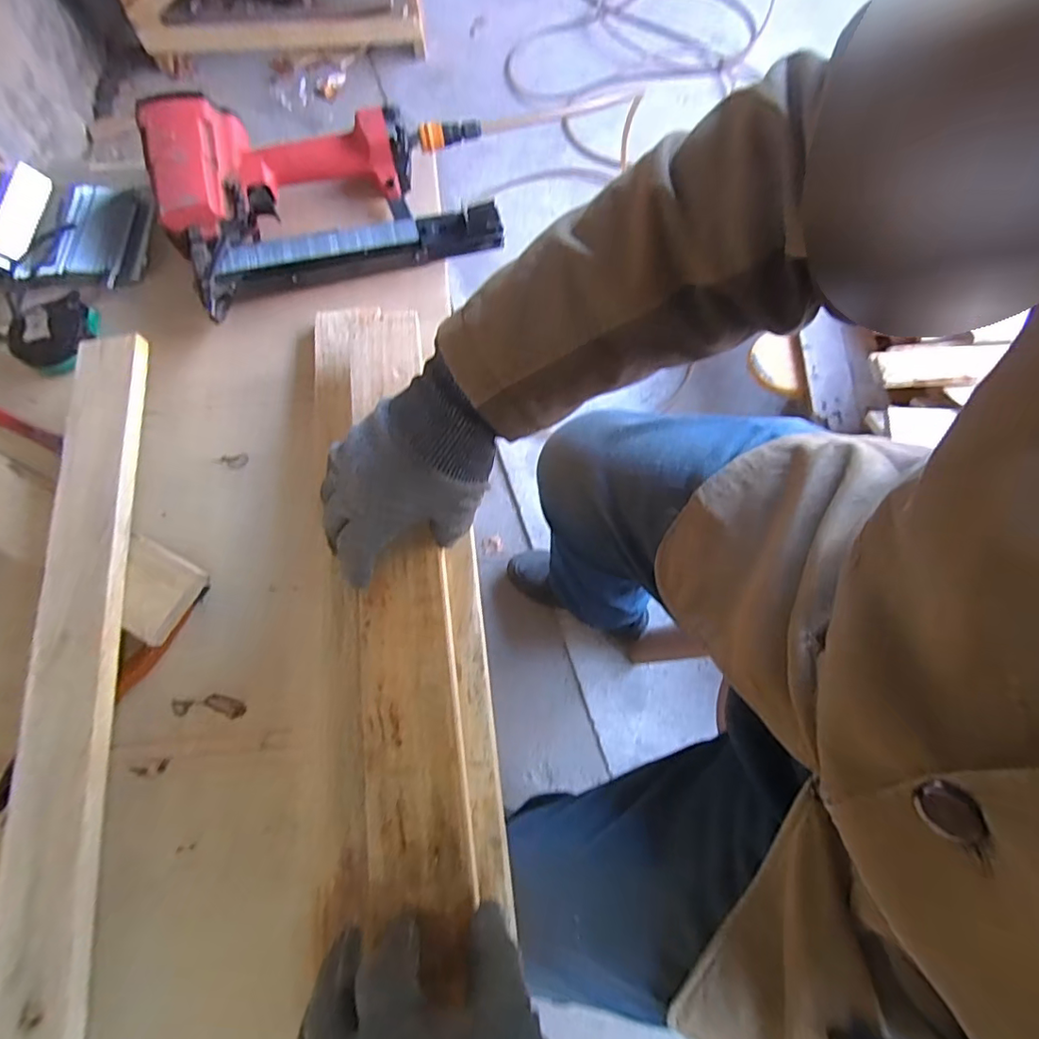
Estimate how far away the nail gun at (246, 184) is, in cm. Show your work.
Endpoints: (155, 207), (497, 207)
Physical size ~ 34.6 cm
Apparent size = 497 - 155 = 342 px
Focal length ~ 540 px
Depth = focal length * physical size / apparent size = 540 * 34.6 / 342 = 54.6 cm
